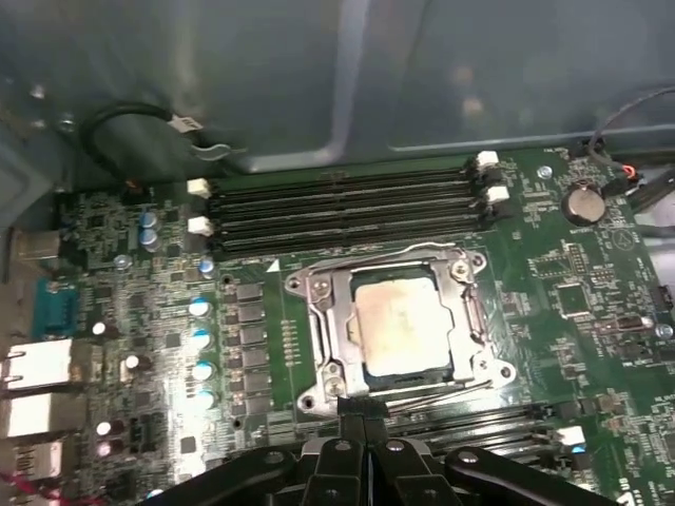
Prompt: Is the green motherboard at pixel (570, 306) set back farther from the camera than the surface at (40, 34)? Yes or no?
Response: yes

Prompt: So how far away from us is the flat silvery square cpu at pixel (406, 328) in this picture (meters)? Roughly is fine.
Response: I'd say 0.20 m.

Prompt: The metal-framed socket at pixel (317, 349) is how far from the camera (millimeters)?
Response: Depth: 196 mm.

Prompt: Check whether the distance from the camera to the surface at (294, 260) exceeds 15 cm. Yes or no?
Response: yes

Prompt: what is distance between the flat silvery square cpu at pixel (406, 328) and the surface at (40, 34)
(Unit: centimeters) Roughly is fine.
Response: Best guess: 18 cm.

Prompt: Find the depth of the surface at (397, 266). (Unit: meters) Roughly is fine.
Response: 0.21 m.

